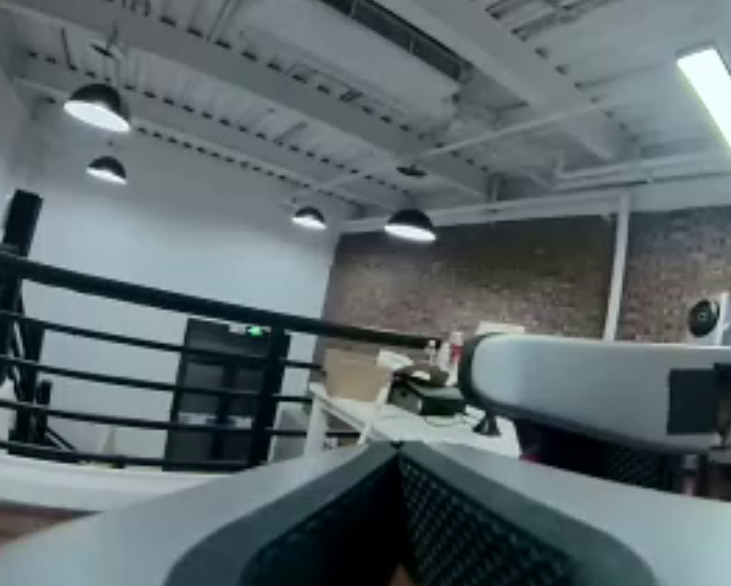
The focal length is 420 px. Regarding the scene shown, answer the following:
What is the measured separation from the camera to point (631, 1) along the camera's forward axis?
1753mm

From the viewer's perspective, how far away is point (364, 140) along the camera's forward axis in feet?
12.96

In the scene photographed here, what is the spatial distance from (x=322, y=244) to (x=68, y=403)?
16.223 ft

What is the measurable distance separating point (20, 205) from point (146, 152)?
4330mm

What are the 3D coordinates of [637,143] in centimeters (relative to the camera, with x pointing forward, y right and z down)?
(326.2, 250.0, -132.6)

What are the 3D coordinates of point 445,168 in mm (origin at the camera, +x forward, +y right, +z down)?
(4533, 895, -1396)

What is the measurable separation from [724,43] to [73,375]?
385.5 centimetres

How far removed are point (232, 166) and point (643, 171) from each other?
5951 mm

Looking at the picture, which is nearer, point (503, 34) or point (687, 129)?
point (503, 34)

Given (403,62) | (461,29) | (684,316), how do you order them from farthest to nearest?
(684,316)
(403,62)
(461,29)

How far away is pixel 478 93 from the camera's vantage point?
310.2cm

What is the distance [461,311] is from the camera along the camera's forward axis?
16.898ft

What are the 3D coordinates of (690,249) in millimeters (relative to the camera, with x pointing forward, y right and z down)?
(2963, 2723, -301)

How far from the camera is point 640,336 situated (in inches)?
128.11

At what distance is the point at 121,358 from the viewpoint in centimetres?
606.8

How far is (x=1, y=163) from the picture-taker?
429.9 cm

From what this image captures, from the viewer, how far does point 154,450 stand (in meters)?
6.55

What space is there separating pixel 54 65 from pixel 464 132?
15.558ft

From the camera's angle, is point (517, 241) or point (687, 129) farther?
point (517, 241)

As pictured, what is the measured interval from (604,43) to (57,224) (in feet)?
22.66

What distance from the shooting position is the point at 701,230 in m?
2.90

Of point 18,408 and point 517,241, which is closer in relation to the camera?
point 18,408

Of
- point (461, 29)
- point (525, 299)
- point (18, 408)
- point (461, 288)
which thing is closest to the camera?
point (18, 408)
